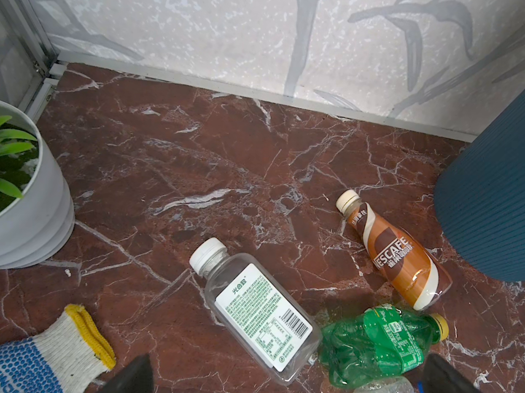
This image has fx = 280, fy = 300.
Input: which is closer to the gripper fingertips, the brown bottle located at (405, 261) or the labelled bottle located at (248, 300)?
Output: The labelled bottle.
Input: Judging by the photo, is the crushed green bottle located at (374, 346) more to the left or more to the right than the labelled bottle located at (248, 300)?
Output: Right.
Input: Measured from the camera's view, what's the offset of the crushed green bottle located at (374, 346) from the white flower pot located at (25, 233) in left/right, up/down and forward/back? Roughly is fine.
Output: Right: 32cm, down: 12cm, forward: 6cm.
